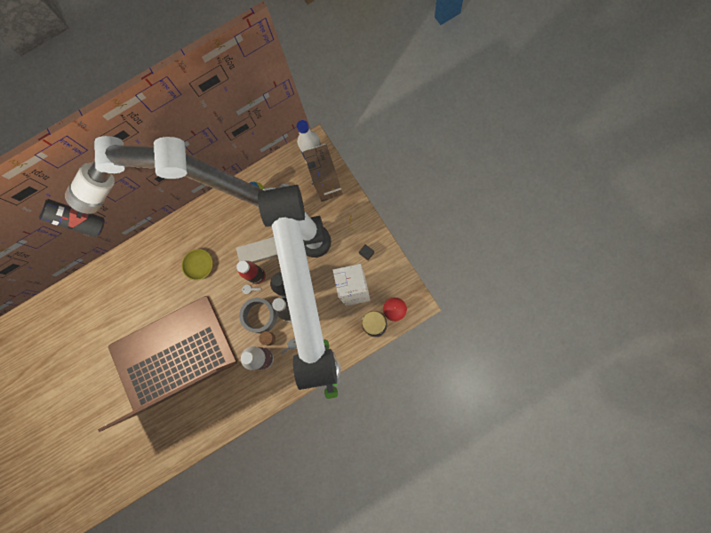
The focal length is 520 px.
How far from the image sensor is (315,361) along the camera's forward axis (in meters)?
1.03

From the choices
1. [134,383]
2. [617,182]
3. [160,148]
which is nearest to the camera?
[160,148]

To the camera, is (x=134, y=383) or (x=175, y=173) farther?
(x=134, y=383)

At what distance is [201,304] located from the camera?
1.48m

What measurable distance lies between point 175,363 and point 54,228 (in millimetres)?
622

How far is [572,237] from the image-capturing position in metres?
2.28

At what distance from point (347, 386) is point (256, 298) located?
3.067 feet

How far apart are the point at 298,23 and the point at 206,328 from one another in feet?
5.82

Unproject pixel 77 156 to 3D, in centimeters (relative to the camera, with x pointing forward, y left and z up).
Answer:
(140.4, 75.5, 29.8)

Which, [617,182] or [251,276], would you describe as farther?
[617,182]

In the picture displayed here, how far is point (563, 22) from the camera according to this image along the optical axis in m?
2.47

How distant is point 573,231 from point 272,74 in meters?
1.48

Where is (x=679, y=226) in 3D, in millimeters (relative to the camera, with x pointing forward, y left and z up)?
(2251, -1411, 172)

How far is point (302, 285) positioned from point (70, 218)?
60.7 centimetres

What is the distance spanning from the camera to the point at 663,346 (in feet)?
7.11

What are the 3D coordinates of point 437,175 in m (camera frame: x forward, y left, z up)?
(2.374, -0.378, 0.418)

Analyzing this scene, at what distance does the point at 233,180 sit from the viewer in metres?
1.15

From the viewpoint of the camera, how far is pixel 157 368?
1456 millimetres

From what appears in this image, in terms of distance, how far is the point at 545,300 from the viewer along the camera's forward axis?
223.5 centimetres

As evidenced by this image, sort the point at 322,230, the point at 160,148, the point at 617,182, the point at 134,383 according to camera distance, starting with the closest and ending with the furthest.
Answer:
the point at 160,148 → the point at 322,230 → the point at 134,383 → the point at 617,182

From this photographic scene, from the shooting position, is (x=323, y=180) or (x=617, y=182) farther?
(x=617, y=182)

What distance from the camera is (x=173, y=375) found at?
57.06 inches

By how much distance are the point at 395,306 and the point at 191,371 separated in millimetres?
599
